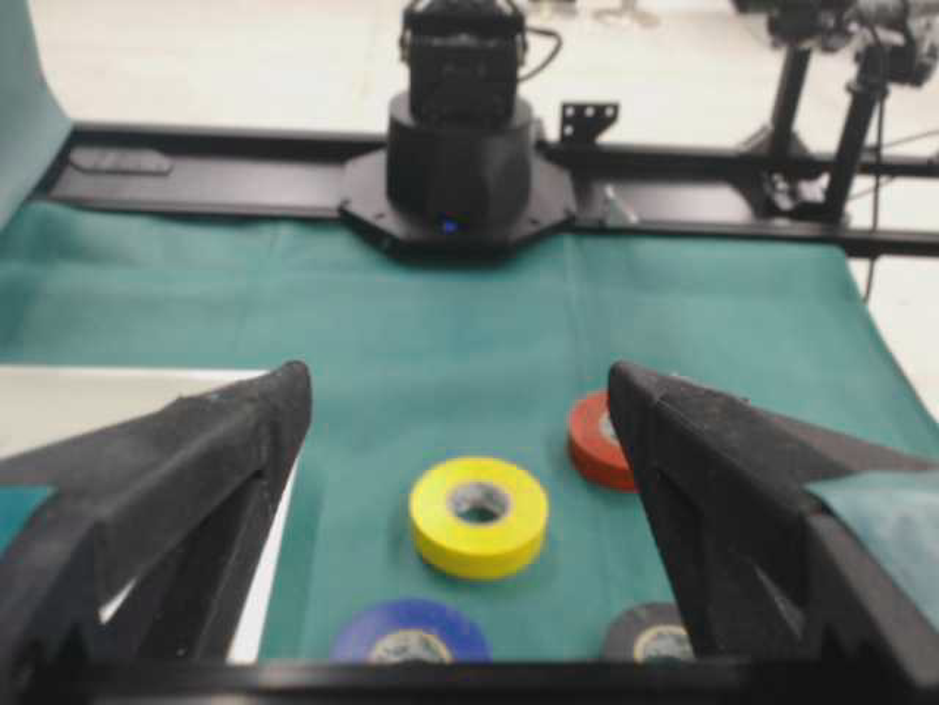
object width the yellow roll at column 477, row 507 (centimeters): 7
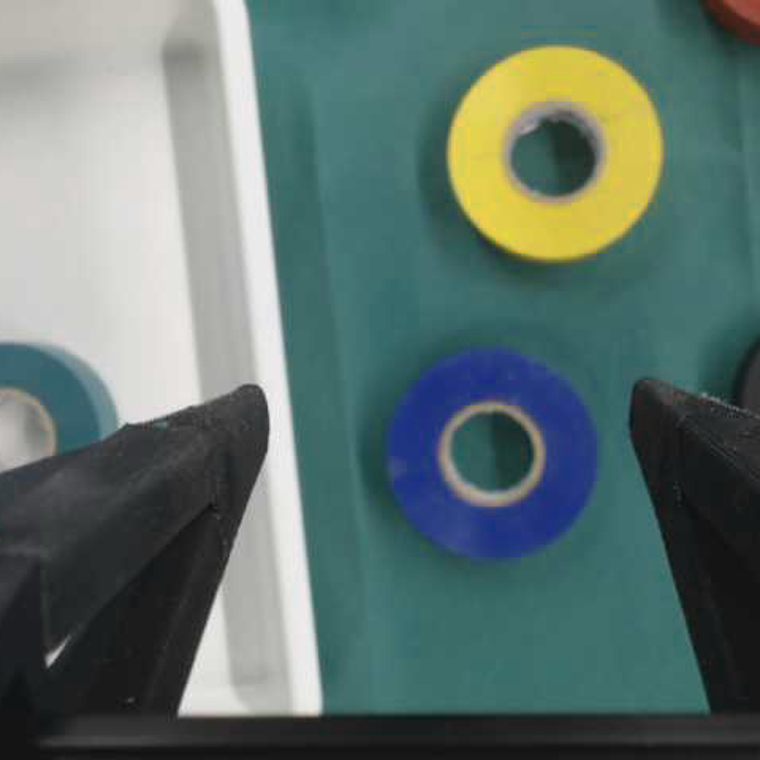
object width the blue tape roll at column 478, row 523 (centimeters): 7
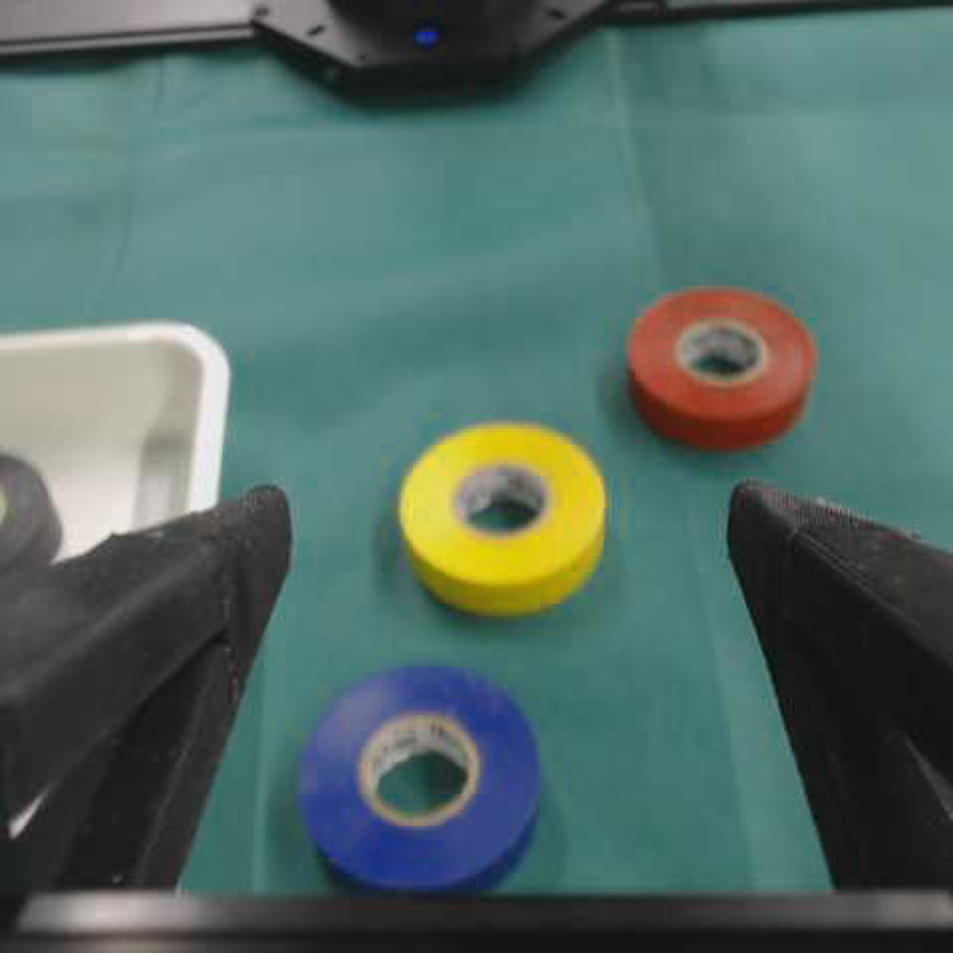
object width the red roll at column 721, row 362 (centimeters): 7
